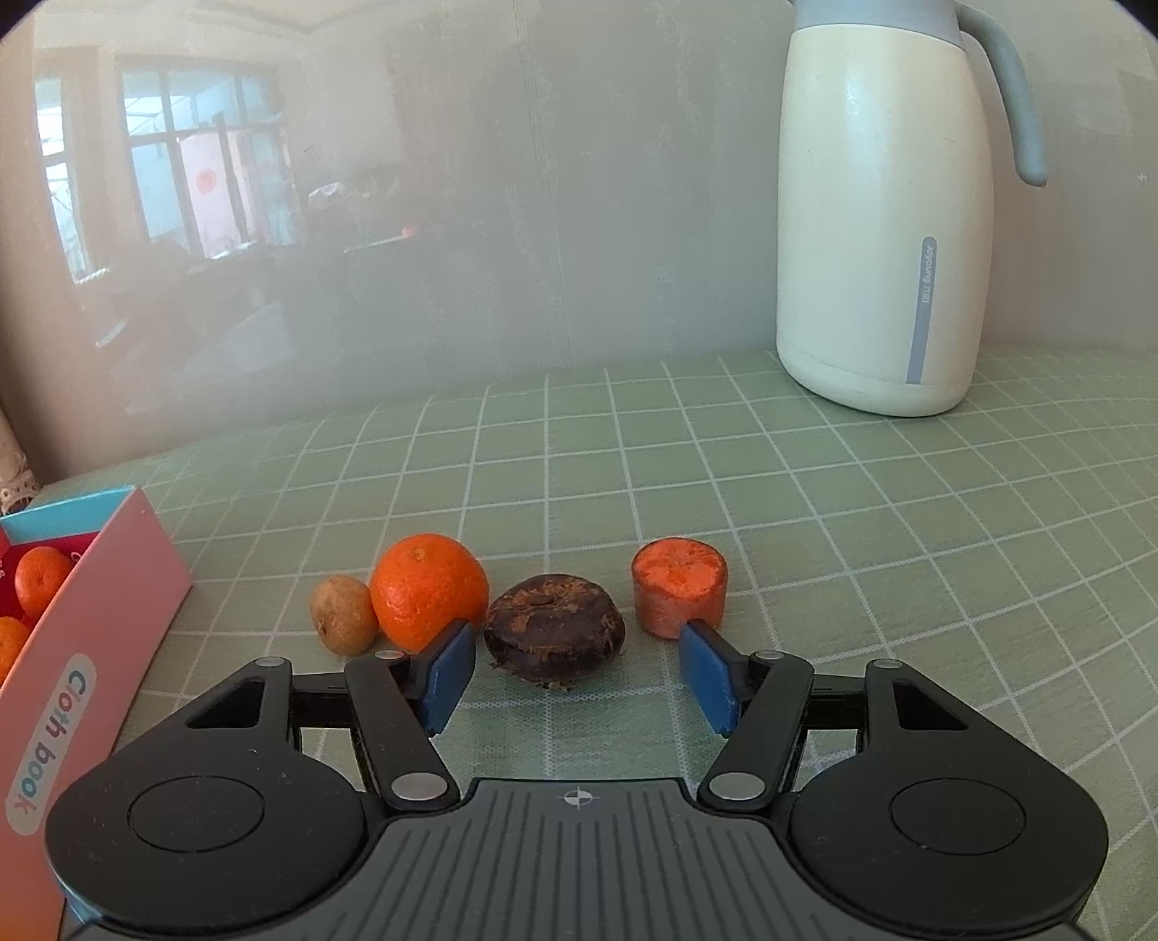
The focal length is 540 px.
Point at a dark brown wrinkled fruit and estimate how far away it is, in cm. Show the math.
Pixel: (554, 627)
Endpoints: (494, 660), (610, 599)
Size in pixels = sqrt((610 - 494)^2 + (660 - 599)^2) = 131 px
Actual size: about 3.7 cm
Depth = focal length * actual size / size in pixels = 540 * 3.7 / 131 = 15.3 cm
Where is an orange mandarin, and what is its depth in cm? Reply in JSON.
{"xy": [429, 591], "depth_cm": 15.6}
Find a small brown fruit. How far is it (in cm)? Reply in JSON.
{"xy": [342, 614], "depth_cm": 16.2}
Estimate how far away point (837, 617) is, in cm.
16.2
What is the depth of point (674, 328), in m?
0.356
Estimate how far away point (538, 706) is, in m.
0.152
